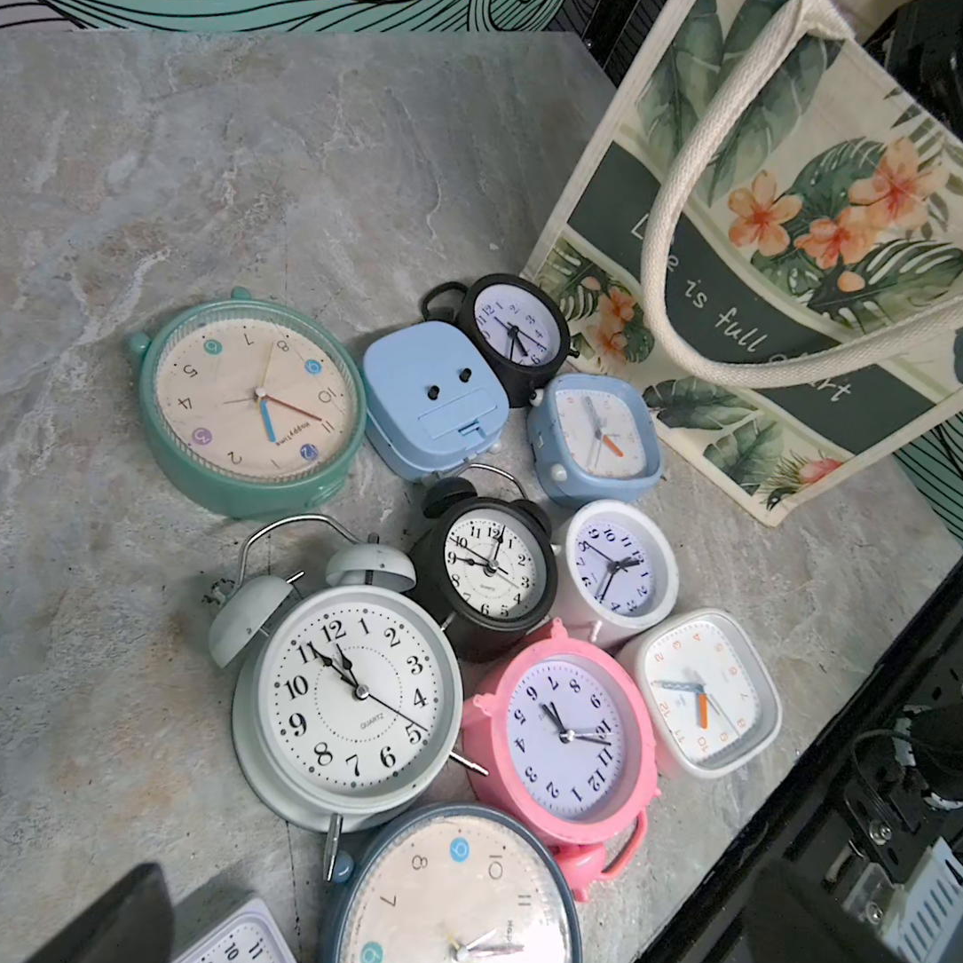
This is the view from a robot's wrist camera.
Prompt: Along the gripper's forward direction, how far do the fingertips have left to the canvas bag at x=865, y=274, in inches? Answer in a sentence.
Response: Along where the gripper points, the separation between its tips and the canvas bag at x=865, y=274 is 11.9 inches.

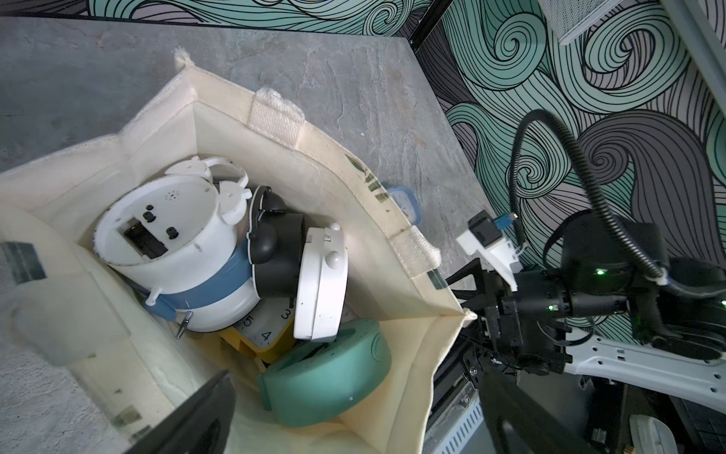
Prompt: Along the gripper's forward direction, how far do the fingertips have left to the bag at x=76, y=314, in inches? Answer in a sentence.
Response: Along where the gripper points, the separation between its tips and the bag at x=76, y=314 is 1.3 inches.

